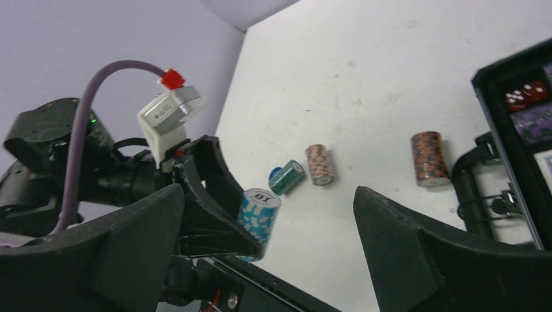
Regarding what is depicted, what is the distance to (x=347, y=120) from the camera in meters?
0.527

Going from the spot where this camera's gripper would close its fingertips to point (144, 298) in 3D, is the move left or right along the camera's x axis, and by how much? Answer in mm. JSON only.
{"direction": "left", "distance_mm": 45}

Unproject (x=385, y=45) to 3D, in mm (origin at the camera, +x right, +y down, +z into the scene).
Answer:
(205, -204, 518)

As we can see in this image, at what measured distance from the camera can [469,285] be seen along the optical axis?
63 millimetres

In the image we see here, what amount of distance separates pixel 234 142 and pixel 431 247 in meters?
0.740

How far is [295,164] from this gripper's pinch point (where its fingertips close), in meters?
0.407

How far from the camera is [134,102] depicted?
0.801m

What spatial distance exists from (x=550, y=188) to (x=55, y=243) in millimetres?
383

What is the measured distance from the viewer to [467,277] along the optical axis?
6.3 centimetres

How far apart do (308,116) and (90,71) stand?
58.4cm

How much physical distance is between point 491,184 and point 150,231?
0.374 metres

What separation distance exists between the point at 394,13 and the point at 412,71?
143 mm

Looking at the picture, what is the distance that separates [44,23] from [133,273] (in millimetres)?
841

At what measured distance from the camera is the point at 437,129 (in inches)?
15.77

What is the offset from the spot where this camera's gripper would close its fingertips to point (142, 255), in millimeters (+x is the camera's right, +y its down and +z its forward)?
(-45, 18, -47)

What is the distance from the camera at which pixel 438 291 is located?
0.074 m

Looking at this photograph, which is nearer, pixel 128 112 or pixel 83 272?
pixel 83 272

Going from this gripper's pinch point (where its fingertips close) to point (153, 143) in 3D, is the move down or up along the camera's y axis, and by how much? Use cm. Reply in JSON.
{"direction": "up", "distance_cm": 2.9}

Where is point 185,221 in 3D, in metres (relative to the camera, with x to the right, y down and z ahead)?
(-0.083, 0.061, 0.263)

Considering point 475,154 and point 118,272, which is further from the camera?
point 475,154

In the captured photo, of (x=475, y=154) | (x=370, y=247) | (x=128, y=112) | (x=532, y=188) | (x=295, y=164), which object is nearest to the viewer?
(x=370, y=247)

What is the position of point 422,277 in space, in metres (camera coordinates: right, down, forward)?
(0.043, 0.036, 0.082)

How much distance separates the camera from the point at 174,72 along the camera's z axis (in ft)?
0.794

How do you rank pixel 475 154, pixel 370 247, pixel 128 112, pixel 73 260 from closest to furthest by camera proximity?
pixel 73 260 → pixel 370 247 → pixel 475 154 → pixel 128 112

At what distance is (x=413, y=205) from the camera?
1.284 feet

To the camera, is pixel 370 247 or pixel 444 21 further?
pixel 444 21

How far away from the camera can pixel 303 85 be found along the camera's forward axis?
65.6 cm
